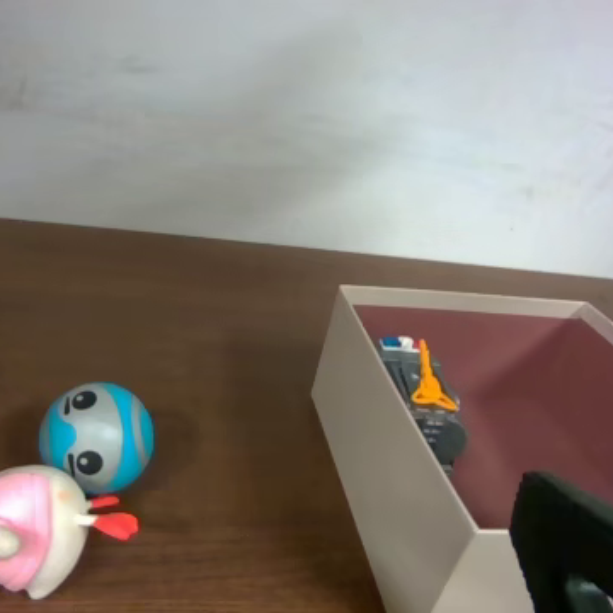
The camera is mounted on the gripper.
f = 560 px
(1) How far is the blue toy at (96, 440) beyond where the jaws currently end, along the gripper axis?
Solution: I'd say 0.143 metres.
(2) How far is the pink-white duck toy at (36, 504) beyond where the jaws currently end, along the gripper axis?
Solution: I'd say 0.102 metres.
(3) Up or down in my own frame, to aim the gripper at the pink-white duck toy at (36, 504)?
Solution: Go down.
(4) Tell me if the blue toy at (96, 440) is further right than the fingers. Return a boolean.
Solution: false
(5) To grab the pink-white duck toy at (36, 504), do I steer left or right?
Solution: Confirmed: left.
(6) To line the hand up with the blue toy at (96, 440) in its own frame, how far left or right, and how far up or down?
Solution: Go 0.078 metres left and 0.105 metres down.
